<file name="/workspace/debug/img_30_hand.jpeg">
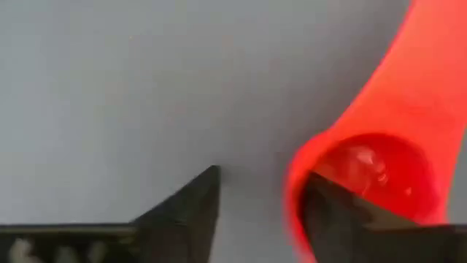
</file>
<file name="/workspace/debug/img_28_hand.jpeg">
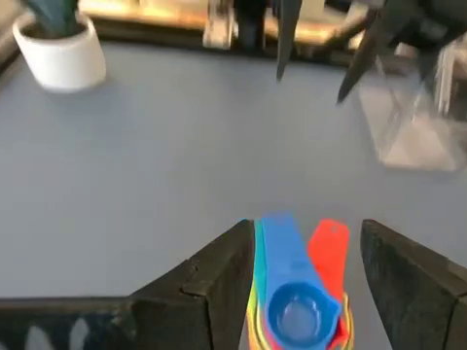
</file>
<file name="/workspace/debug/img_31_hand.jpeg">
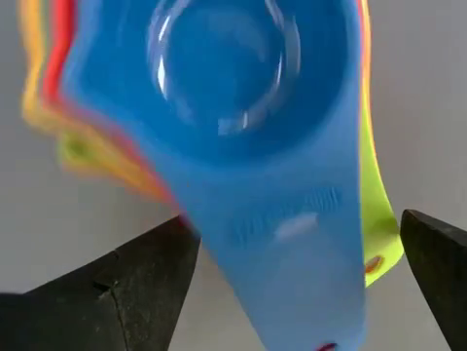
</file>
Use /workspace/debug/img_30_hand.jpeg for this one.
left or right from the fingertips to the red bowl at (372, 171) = Right.
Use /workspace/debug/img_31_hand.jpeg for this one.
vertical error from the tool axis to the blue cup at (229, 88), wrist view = Up 4.8 centimeters.
